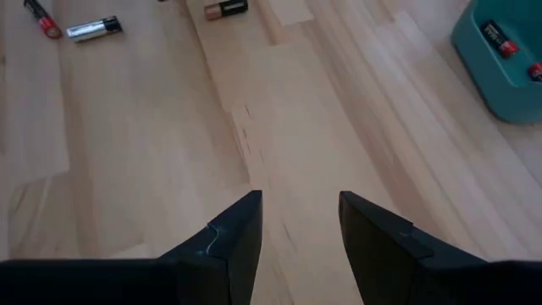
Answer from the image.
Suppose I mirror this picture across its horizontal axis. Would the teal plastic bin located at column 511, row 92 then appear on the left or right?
right
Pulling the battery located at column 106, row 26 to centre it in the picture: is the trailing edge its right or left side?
left
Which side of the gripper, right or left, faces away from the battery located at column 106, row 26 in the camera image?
right
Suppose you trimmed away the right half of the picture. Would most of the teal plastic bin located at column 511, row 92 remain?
no
